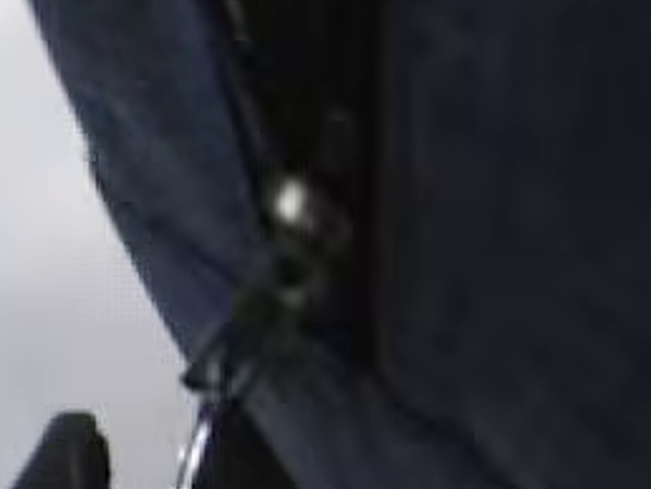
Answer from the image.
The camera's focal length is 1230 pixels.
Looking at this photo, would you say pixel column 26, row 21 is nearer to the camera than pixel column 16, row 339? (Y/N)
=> N
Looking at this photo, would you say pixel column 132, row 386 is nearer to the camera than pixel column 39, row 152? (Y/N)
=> Y
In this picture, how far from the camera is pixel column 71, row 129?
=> 30.5 centimetres
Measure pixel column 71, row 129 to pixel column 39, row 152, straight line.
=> 1.0 centimetres
